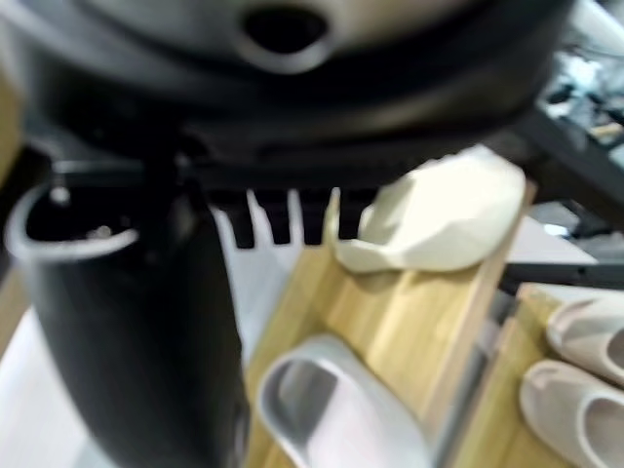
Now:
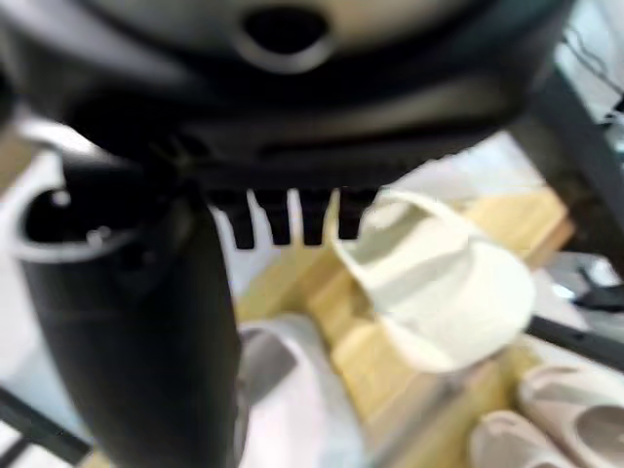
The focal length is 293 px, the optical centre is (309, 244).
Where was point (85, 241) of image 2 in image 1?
on the gripper
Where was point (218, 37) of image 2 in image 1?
on the gripper
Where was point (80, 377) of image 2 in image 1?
on the gripper
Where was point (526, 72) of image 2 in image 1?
on the gripper
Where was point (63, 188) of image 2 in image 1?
on the gripper
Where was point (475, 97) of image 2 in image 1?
on the gripper
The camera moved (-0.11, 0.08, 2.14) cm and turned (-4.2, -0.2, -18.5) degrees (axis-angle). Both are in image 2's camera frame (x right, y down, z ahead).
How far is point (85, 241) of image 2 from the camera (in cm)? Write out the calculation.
In image 1: it moves with the camera, so can't triangulate
Depth by eye: about 6.2 cm
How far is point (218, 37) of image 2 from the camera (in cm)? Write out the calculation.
In image 1: it moves with the camera, so can't triangulate
Depth by eye: about 3.9 cm
